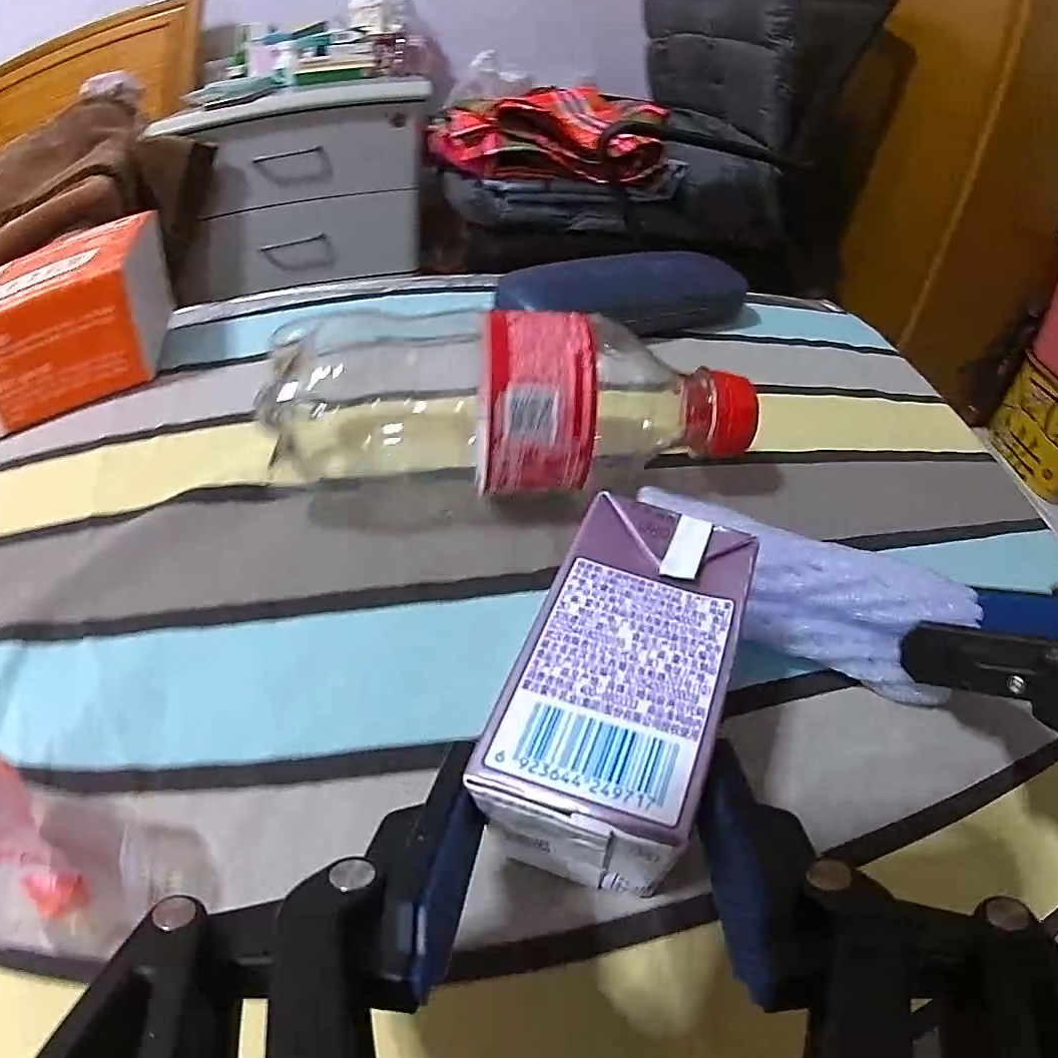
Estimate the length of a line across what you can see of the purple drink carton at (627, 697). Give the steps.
Real size ≈ 3.6 cm
Edge pixels: (514, 665), (718, 724)
Size in pixels = √((718 - 514)² + (724 - 665)²) = 212 px
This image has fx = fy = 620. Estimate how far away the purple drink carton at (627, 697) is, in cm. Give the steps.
Distance = focal length · real size / size in pixels = 620 · 3.6 / 212 = 10.5 cm
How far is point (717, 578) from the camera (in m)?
0.121
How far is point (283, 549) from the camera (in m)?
0.177
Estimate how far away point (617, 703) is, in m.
0.102
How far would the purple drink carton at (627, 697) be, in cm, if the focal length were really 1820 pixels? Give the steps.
Distance = focal length · real size / size in pixels = 1820 · 3.6 / 212 = 30.9 cm
